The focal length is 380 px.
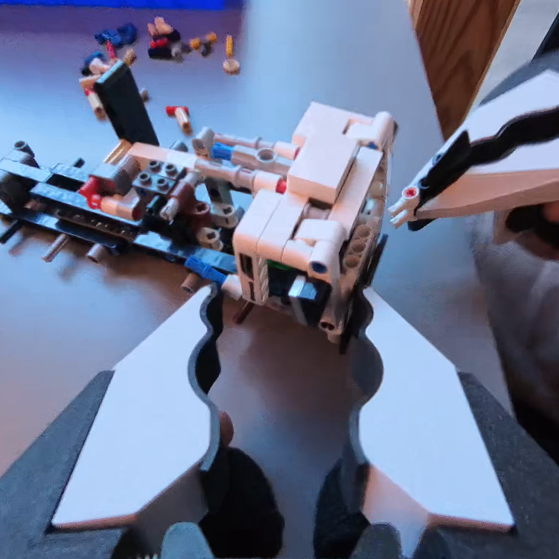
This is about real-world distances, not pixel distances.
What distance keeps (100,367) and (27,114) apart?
0.207 m

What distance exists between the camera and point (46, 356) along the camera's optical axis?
17.7 cm

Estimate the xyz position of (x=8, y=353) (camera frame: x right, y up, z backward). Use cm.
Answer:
(-12.7, -3.7, -17.7)

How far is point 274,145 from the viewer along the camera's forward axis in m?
0.147

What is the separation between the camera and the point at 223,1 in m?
0.374

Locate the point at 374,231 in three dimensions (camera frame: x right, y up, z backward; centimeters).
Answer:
(3.7, 1.7, -14.7)

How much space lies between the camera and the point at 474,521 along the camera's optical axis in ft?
0.184

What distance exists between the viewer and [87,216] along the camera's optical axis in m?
0.198

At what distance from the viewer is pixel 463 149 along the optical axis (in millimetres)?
177

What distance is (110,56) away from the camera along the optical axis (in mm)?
325

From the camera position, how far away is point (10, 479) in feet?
0.211

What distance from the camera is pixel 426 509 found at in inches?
2.28

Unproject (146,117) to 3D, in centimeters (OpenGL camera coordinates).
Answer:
(-6.1, 7.2, -18.8)
